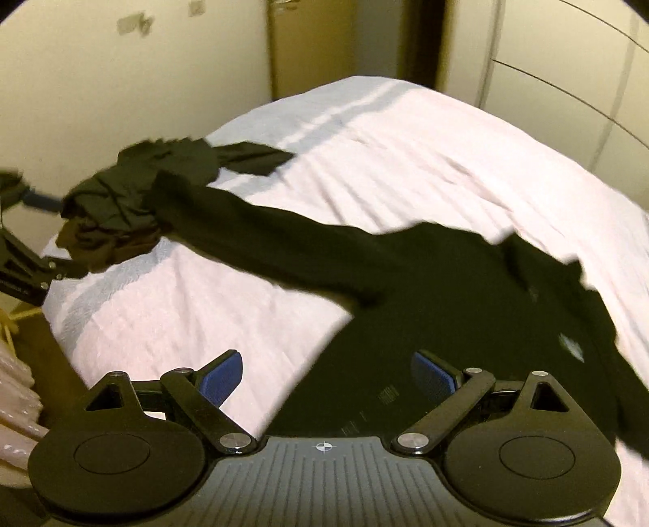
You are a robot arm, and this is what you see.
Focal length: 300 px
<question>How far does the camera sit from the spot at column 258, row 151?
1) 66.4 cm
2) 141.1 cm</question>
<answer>1)</answer>
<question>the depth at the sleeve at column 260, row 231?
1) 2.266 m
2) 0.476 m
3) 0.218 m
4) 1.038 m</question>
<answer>2)</answer>
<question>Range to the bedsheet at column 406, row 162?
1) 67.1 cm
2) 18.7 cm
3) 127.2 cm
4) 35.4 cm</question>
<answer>1)</answer>
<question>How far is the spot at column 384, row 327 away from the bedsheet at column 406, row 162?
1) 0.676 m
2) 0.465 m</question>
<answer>2)</answer>
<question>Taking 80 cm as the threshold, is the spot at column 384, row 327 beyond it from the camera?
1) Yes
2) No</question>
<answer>2)</answer>
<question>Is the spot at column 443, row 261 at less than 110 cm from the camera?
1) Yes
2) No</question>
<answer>1)</answer>
